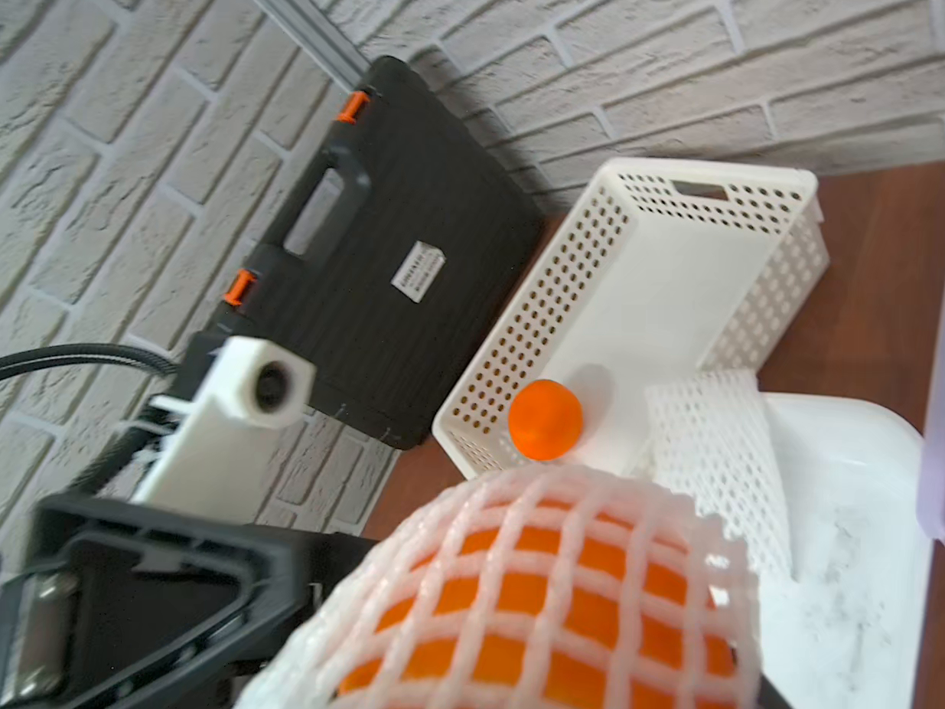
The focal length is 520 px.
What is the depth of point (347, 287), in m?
0.59
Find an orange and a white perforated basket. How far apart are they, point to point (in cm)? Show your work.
Orange: pixel (544, 420), depth: about 49.4 cm
White perforated basket: pixel (666, 286), depth: about 53.0 cm
Gap across the image: about 17.8 cm
Depth gap = 53.0 - 49.4 = 3.6 cm
Distance = sqrt(gap across the image^2 + depth gap^2) = sqrt(17.8^2 + 3.6^2) = 18.2 cm
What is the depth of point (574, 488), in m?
0.08
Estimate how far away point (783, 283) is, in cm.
39.8
